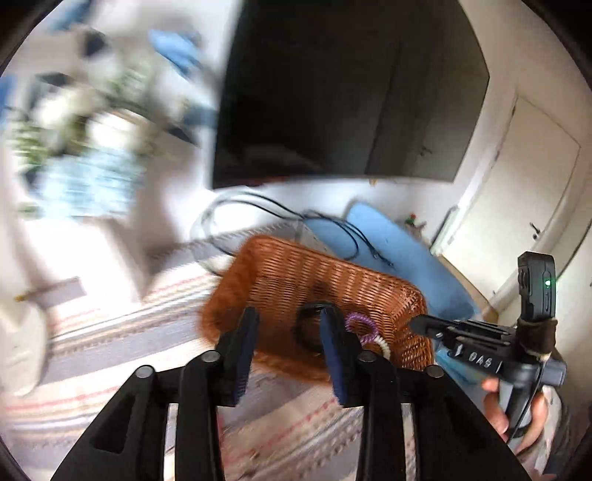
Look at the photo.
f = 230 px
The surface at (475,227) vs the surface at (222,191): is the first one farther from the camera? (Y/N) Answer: Y.
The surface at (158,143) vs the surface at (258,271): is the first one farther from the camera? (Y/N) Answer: N.
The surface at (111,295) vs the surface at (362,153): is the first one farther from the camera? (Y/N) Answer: N.
